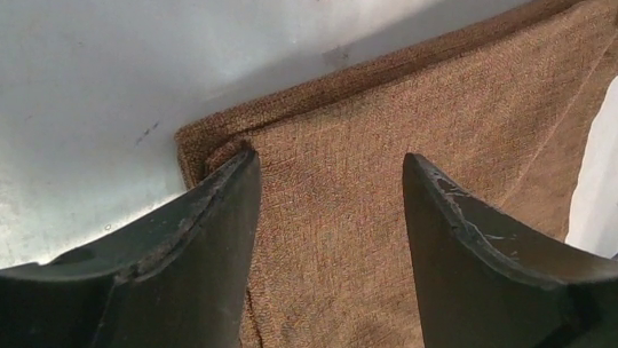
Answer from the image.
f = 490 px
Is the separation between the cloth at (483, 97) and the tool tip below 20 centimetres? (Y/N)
Y
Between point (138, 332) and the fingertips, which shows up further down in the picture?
point (138, 332)
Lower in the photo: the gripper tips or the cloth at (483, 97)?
the gripper tips
